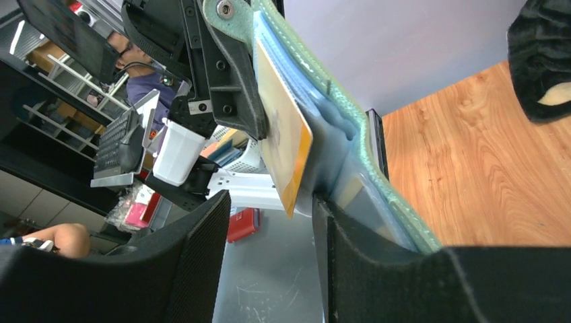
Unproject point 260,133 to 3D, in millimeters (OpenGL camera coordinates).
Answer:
(-11, 13, -143)

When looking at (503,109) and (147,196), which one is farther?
(147,196)

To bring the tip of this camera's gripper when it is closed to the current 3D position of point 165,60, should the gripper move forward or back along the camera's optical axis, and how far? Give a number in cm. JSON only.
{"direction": "forward", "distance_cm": 12.5}

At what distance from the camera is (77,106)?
374.9 cm

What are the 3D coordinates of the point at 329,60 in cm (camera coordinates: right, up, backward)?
(10.2, 21.8, -63.2)

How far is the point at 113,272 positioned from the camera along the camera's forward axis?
4.7 centimetres

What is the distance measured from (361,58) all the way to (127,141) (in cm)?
50.5

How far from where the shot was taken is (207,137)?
0.375 metres

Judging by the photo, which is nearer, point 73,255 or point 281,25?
point 281,25

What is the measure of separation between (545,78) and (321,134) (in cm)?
53.5

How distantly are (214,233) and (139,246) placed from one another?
1.49 inches

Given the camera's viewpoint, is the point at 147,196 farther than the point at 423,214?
Yes

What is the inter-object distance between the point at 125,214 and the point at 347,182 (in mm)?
3743

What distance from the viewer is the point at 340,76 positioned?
0.660m

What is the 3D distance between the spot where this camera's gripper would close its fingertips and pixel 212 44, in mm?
112

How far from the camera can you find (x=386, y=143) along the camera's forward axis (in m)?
0.620

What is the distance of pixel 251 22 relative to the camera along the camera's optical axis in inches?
6.34

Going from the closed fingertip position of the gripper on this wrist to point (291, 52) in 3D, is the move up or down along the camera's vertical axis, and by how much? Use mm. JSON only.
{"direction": "up", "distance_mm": 58}

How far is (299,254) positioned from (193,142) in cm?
34.9

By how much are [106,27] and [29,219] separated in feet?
13.533

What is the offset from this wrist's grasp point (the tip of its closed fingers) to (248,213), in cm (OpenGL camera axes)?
(-8.7, -12.5, -62.6)

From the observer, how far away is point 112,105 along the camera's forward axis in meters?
3.818

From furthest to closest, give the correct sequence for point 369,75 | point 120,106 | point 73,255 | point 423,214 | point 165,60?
point 120,106, point 73,255, point 369,75, point 423,214, point 165,60

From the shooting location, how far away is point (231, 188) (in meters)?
0.500

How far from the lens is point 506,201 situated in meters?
0.402

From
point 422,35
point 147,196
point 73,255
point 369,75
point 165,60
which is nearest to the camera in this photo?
point 165,60

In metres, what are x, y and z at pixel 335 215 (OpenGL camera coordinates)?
(0.019, -0.020, -0.106)
